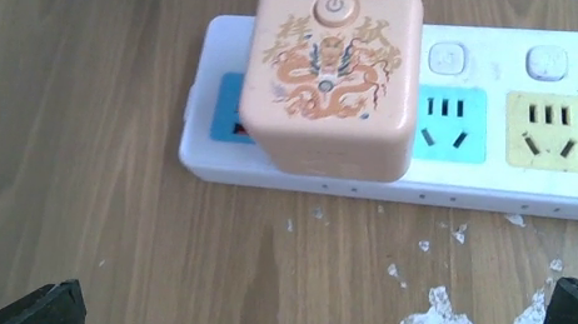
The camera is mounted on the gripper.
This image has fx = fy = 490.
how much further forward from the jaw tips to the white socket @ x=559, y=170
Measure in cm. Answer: Approx. 9.7 cm.
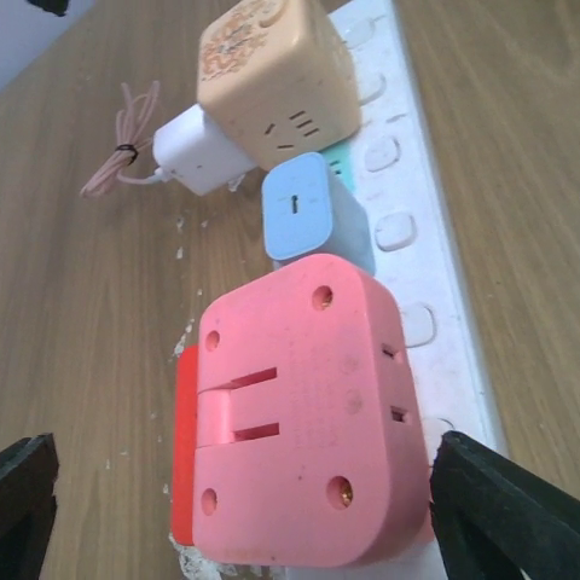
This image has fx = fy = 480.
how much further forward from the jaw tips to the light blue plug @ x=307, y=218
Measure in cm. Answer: Approx. 9.4 cm.
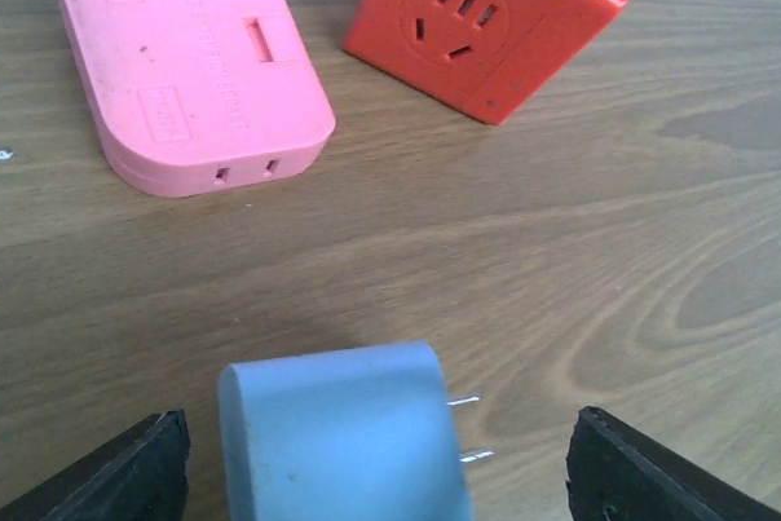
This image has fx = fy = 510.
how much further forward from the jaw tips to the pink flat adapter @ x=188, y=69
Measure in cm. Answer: Approx. 5.5 cm.
